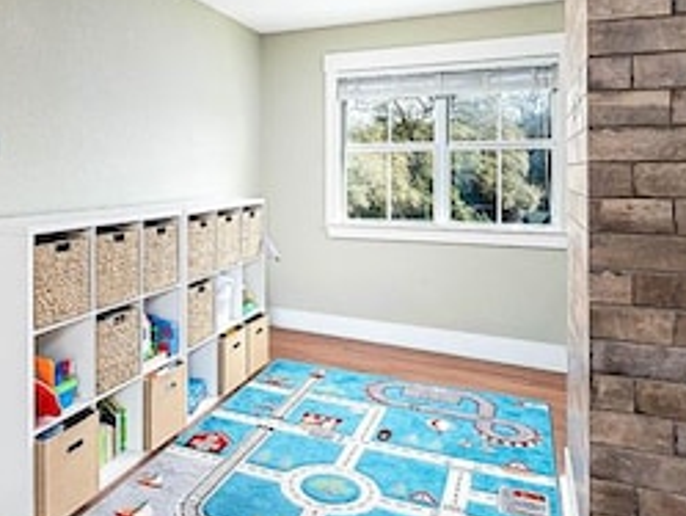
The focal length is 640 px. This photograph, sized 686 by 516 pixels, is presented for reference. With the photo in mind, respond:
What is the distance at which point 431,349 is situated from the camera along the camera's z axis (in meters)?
5.03

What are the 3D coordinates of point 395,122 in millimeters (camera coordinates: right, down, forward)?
(336, -1059, 5049)

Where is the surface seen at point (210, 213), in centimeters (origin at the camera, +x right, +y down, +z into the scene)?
(-78, -26, 357)

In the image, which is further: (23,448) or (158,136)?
(158,136)

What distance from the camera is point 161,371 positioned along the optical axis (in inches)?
120

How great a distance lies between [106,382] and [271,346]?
7.47ft

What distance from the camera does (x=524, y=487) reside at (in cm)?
306

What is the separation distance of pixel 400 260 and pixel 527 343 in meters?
0.98

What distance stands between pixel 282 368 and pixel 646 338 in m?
2.64

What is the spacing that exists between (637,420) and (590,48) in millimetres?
1067

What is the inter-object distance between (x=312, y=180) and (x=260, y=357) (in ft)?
5.19

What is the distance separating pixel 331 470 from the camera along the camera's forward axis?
299cm

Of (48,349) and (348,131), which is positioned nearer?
(48,349)

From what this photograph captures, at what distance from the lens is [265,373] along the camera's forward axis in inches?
167

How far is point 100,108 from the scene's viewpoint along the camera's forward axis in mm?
3030

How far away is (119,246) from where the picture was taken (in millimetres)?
2707

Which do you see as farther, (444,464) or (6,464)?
(444,464)

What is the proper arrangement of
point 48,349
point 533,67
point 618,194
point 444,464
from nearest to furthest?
point 618,194 < point 48,349 < point 444,464 < point 533,67

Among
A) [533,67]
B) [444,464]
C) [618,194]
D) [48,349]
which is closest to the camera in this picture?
[618,194]

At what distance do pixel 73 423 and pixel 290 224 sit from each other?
3026mm

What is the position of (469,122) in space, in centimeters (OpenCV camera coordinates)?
(84, -101, 488)

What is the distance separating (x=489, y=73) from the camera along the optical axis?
472 centimetres

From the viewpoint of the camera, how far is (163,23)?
11.8 ft
